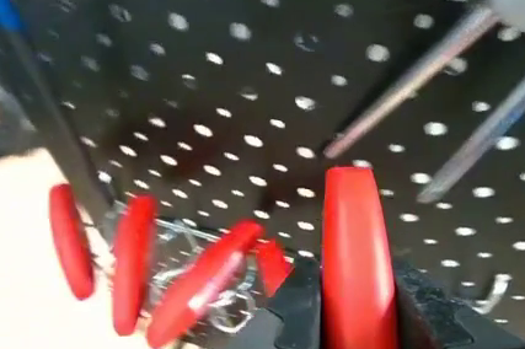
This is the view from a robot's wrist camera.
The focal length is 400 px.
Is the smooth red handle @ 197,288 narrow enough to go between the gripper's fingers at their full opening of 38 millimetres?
Yep
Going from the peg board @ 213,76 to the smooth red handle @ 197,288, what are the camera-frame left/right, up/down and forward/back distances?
Left 12 millimetres, down 90 millimetres and forward 20 millimetres
